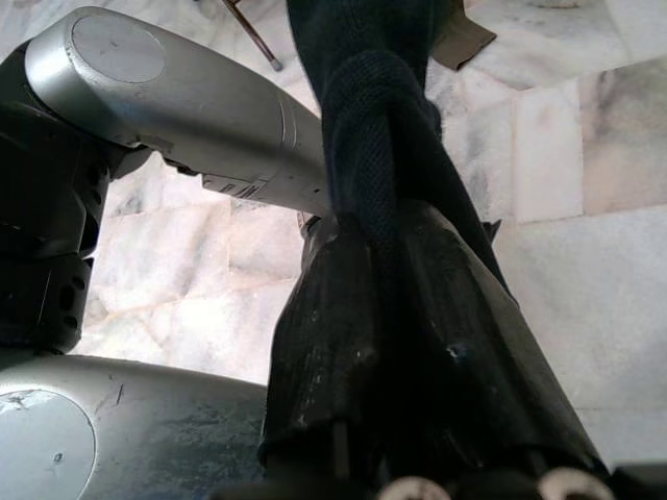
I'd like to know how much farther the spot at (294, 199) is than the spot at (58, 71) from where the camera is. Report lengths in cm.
14 cm
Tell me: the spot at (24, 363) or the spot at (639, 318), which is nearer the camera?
The spot at (24, 363)
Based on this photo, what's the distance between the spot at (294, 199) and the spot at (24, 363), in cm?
23 cm
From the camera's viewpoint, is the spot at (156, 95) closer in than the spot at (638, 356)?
Yes
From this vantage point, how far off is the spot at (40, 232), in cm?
21 cm
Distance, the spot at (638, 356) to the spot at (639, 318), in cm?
6 cm
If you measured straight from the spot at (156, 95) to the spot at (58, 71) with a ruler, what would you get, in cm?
5 cm
